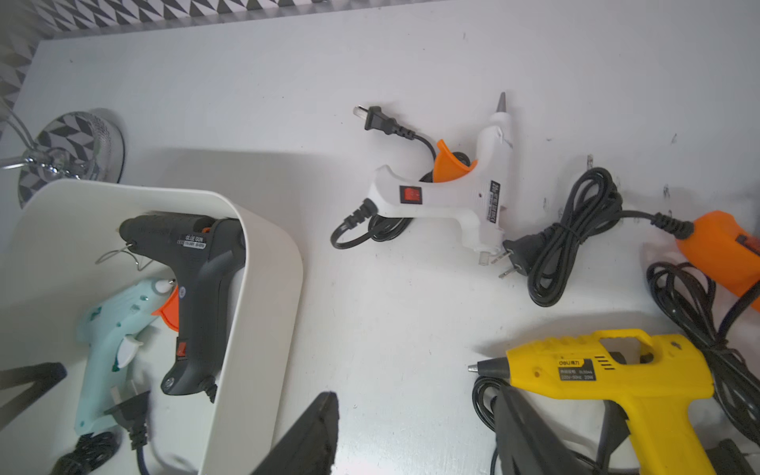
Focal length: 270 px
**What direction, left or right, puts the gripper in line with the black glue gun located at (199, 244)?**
left

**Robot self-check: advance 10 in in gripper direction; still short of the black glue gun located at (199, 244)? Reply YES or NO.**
NO

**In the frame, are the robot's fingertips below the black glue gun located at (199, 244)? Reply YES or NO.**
YES

